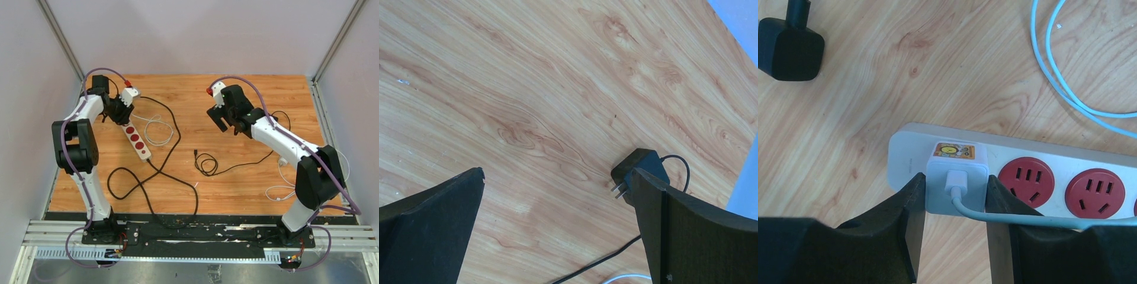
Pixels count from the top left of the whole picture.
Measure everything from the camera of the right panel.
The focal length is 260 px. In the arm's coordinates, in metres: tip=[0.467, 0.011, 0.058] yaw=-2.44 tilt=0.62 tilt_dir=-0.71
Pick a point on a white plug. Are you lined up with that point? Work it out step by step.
White plug: pixel (956, 169)
Where the gripper would land if it went straight down: (957, 176)
Offset right in the image ≈ 0.001 m
Offset up in the image ≈ 0.011 m
Image right, in the arm's axes = (cos(yaw), sin(yaw)) = (cos(-2.44), sin(-2.44)) = (-0.764, -0.645)
Image up, in the arm's axes = (-sin(yaw), cos(yaw)) = (0.645, -0.764)
Move = offset right × image right + offset up × image up = 0.001 × (-0.764, -0.645) + 0.011 × (0.645, -0.764) = (0.006, -0.009) m
New position = tip + move = (0.467, 0.011) + (0.006, -0.009) = (0.473, 0.002) m
Distance to move = √(0.006² + (-0.009)²) = 0.011 m
Lined up (within 0.02 m)? 0.011 < 0.02, so yes
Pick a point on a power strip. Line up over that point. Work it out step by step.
Power strip: pixel (907, 155)
Where the gripper would land if it went straight down: (957, 176)
Offset right in the image ≈ -0.036 m
Offset up in the image ≈ 0.005 m
Image right, in the arm's axes = (cos(yaw), sin(yaw)) = (cos(-2.44), sin(-2.44)) = (-0.764, -0.645)
Image up, in the arm's axes = (-sin(yaw), cos(yaw)) = (0.645, -0.764)
Move = offset right × image right + offset up × image up = -0.036 × (-0.764, -0.645) + 0.005 × (0.645, -0.764) = (0.031, 0.019) m
New position = tip + move = (0.467, 0.011) + (0.031, 0.019) = (0.498, 0.030) m
Distance to move = √(0.031² + 0.019²) = 0.036 m
Lined up before the move (within 0.02 m)? 0.036 ≥ 0.02, so no
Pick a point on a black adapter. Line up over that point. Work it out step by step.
Black adapter: pixel (789, 47)
Where the gripper would land if it went straight down: (957, 176)
Offset right in the image ≈ -0.108 m
Offset up in the image ≈ 0.072 m
Image right, in the arm's axes = (cos(yaw), sin(yaw)) = (cos(-2.44), sin(-2.44)) = (-0.764, -0.645)
Image up, in the arm's axes = (-sin(yaw), cos(yaw)) = (0.645, -0.764)
Move = offset right × image right + offset up × image up = -0.108 × (-0.764, -0.645) + 0.072 × (0.645, -0.764) = (0.129, 0.015) m
New position = tip + move = (0.467, 0.011) + (0.129, 0.015) = (0.596, 0.026) m
Distance to move = √(0.129² + 0.015²) = 0.130 m
Lined up before the move (within 0.02 m)? 0.130 ≥ 0.02, so no
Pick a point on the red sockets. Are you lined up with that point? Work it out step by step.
Red sockets: pixel (1093, 192)
Where the gripper would land if it went straight down: (957, 176)
Offset right in the image ≈ 0.086 m
Offset up in the image ≈ -0.013 m
Image right, in the arm's axes = (cos(yaw), sin(yaw)) = (cos(-2.44), sin(-2.44)) = (-0.764, -0.645)
Image up, in the arm's axes = (-sin(yaw), cos(yaw)) = (0.645, -0.764)
Move = offset right × image right + offset up × image up = 0.086 × (-0.764, -0.645) + (-0.013) × (0.645, -0.764) = (-0.074, -0.046) m
New position = tip + move = (0.467, 0.011) + (-0.074, -0.046) = (0.393, -0.035) m
Distance to move = √((-0.074)² + (-0.046)²) = 0.087 m
Lined up (within 0.02 m)? 0.087 ≥ 0.02, so no
